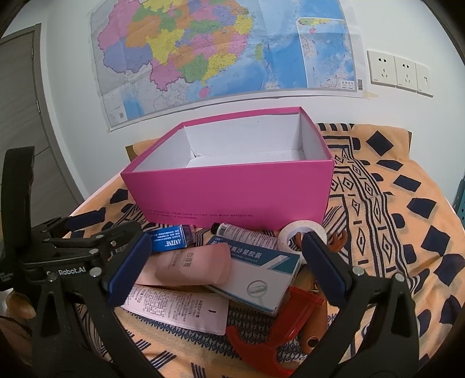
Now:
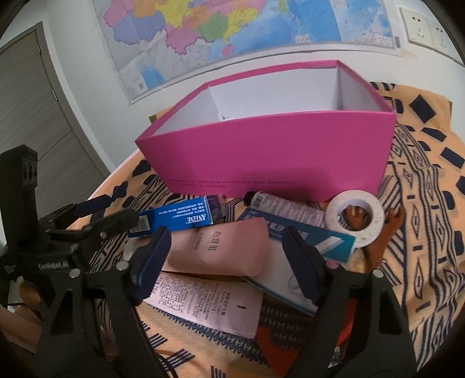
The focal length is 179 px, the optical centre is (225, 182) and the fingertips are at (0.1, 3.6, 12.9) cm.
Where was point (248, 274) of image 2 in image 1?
[215, 283]
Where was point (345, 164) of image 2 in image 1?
[293, 201]
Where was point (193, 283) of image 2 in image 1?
[172, 293]
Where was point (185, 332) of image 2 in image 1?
[166, 336]
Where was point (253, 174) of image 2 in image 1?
[219, 208]
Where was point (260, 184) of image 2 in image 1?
[225, 216]
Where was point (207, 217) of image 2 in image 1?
[182, 241]
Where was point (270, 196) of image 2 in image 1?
[232, 226]
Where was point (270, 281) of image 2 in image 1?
[233, 288]
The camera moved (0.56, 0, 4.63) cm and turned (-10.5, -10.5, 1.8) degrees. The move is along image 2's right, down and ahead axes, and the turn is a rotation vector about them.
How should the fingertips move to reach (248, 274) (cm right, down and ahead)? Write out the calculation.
Match in image 1: (215, 283)
Lens distortion: too large to triangulate
Depth ≈ 11.3 cm
Right of the camera ≈ 1.6 cm
Down from the camera ≈ 6.5 cm
From the fingertips = (right, down, depth) - fingertips = (1.6, 6.5, 11.3) - (0.1, 3.6, 12.9) = (1.5, 2.9, -1.6) cm
Is that point where the fingertips would close? no
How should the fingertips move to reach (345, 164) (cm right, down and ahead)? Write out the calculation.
Match in image 1: (293, 201)
Lens distortion: too large to triangulate
Depth ≈ 13.2 cm
Right of the camera ≈ 10.6 cm
Down from the camera ≈ -1.6 cm
From the fingertips = (right, down, depth) - fingertips = (10.6, -1.6, 13.2) - (0.1, 3.6, 12.9) = (10.5, -5.2, 0.3) cm
Is that point where the fingertips would close? no
